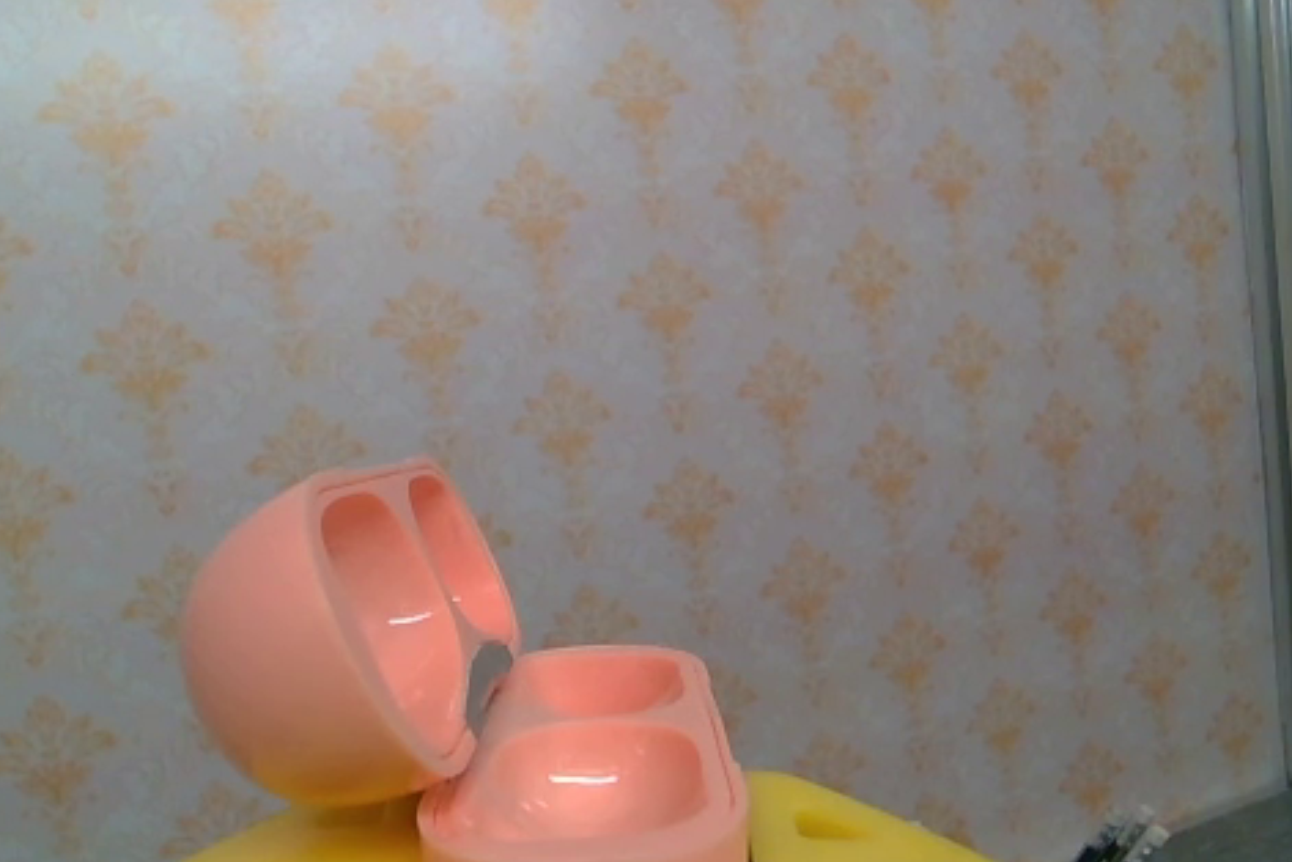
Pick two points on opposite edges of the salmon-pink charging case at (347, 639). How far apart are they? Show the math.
Real size: about 2.0 cm
Opposite edges: (286, 493), (411, 792)
Size in the image = sqrt((411 - 286)^2 + (792 - 493)^2) = 324 px
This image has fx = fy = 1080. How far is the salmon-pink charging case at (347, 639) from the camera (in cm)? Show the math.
Depth = focal length * real size / size in the image = 1080 * 2.0 / 324 = 6.7 cm
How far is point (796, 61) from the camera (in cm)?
66.0
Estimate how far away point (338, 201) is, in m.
0.567
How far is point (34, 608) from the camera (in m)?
0.523
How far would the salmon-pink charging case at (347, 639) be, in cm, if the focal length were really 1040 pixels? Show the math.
Depth = focal length * real size / size in the image = 1040 * 2.0 / 324 = 6.4 cm
